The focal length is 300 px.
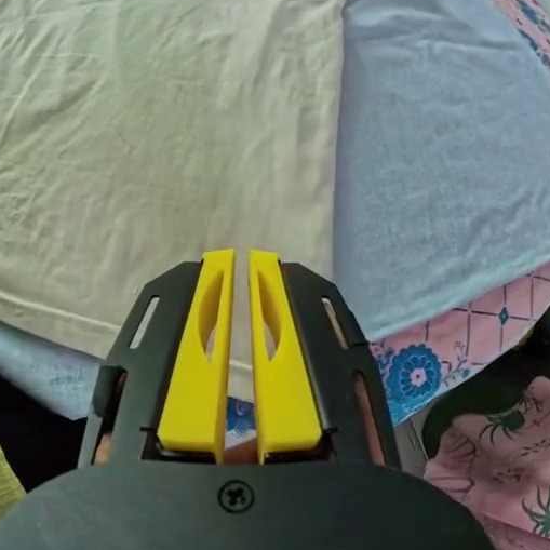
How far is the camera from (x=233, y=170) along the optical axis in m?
0.250

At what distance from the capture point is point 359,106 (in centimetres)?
28.2

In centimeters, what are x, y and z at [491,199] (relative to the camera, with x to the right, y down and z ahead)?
(24.2, -8.1, 28.4)

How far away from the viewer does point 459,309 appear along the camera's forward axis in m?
0.268

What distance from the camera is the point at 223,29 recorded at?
272 mm

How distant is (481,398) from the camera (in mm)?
991

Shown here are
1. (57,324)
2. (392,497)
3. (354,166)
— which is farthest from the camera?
(354,166)

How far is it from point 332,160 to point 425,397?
23.6 centimetres

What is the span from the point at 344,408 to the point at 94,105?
34.1 cm

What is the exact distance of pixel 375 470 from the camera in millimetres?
51

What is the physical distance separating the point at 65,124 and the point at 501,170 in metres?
0.493

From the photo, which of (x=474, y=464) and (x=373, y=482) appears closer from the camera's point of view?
(x=373, y=482)

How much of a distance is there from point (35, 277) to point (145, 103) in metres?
0.201

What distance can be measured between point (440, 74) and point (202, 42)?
0.961 feet

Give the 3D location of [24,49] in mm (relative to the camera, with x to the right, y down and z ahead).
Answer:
(-344, -320, 253)

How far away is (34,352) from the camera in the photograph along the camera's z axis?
21.6 centimetres

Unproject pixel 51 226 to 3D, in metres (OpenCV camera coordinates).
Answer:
(-0.210, -0.045, 0.232)

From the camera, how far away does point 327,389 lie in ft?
0.234

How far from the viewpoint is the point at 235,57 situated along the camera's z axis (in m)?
0.265

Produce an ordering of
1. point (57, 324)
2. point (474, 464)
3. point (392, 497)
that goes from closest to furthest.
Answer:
1. point (392, 497)
2. point (57, 324)
3. point (474, 464)

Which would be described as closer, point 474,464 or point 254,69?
point 254,69

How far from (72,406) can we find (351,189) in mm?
320

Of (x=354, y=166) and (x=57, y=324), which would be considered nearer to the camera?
(x=57, y=324)
